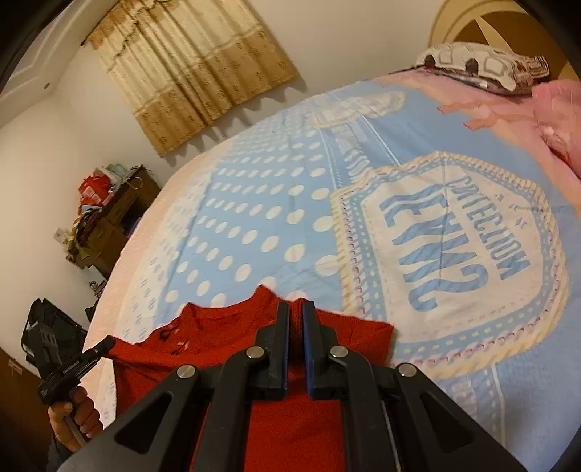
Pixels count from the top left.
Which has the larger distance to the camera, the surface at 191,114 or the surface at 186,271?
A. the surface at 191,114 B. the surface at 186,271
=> A. the surface at 191,114
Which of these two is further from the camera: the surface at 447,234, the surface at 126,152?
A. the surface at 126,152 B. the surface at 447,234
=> A. the surface at 126,152
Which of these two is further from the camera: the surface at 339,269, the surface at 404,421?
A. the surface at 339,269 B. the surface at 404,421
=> A. the surface at 339,269
